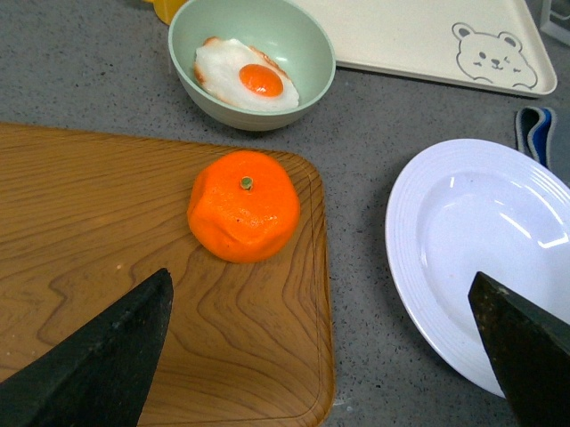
Work out how far the wooden board at column 93, row 204 is from the camera's viewpoint. 0.247 m
Test: the orange at column 244, row 208 width greater than 0.1 m? Write 1 for yes and 0 for no. 0
Could you work out the distance between the plate at column 476, row 206 and the orange at column 244, row 208? 0.227 m
